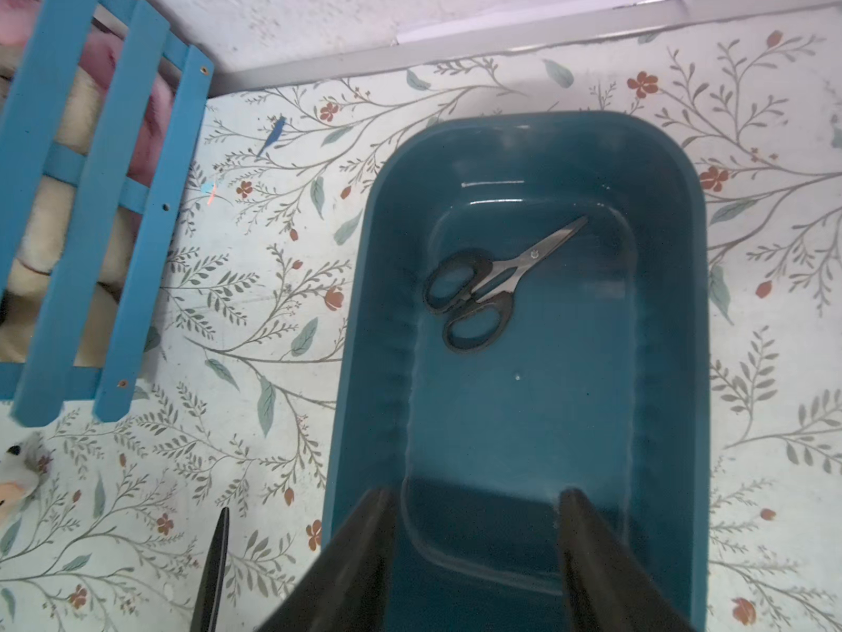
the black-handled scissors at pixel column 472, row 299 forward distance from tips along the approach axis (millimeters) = 153
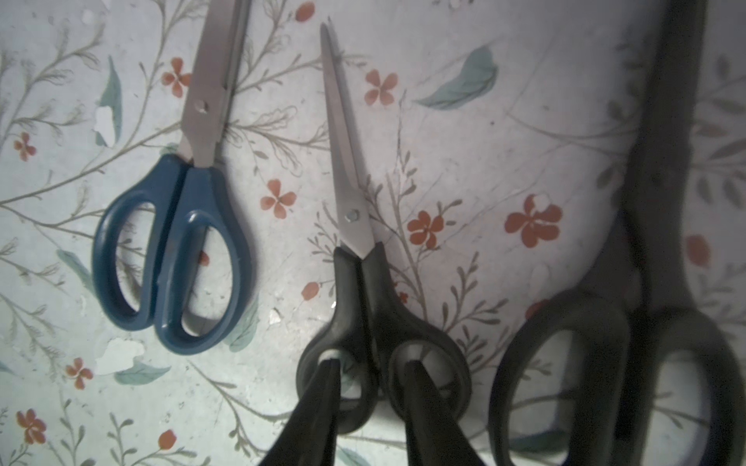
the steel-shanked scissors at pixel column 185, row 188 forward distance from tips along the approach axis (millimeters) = 33
